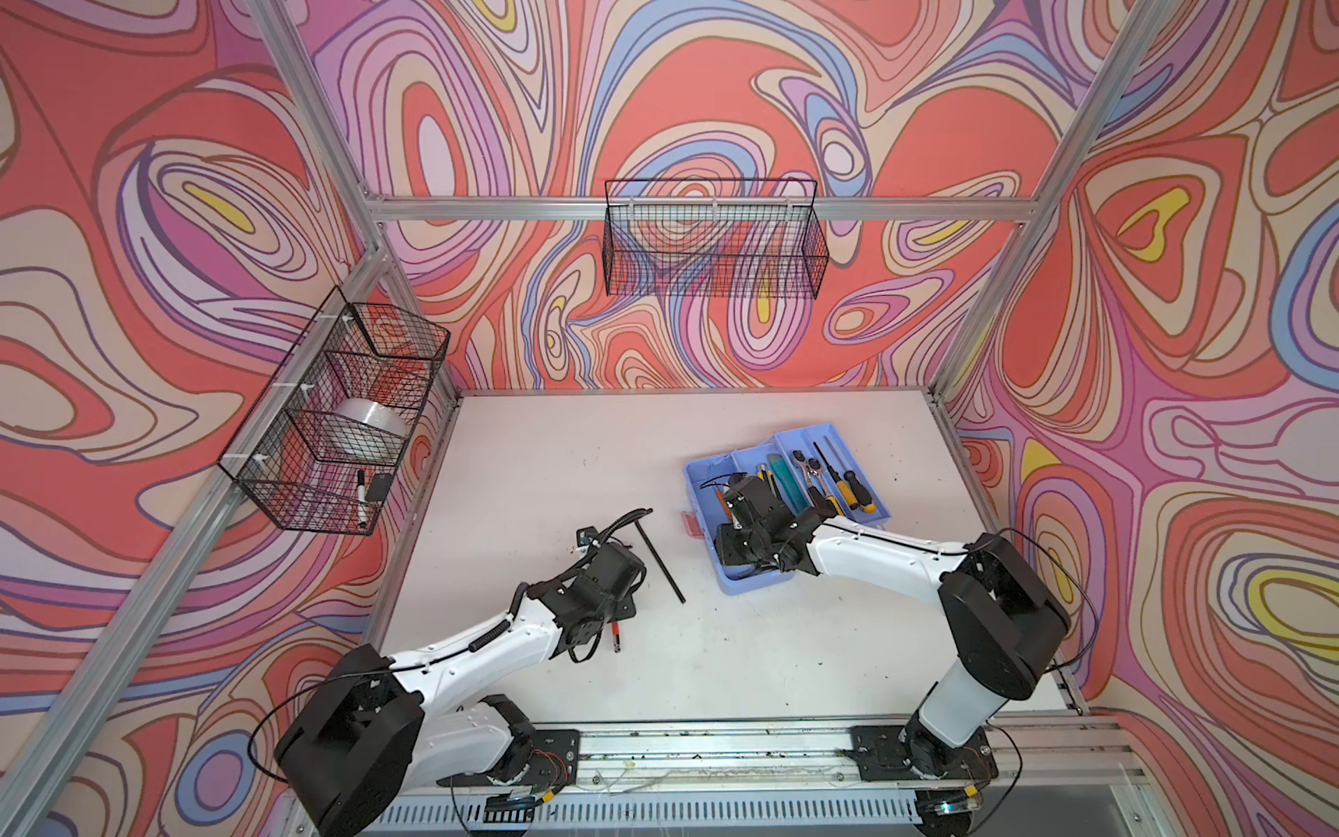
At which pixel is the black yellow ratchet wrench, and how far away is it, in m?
(815, 465), 0.949 m
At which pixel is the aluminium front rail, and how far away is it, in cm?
(607, 757), 76.1 cm
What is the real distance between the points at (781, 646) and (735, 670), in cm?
8.7
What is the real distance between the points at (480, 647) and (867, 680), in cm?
62.6
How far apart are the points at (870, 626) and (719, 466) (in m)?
0.394
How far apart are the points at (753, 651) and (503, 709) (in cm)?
40.1
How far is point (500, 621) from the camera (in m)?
0.535
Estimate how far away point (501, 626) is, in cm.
52.9
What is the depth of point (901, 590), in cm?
54.5
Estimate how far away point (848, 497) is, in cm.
89.7
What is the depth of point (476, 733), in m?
0.581
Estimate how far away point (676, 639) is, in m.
0.880
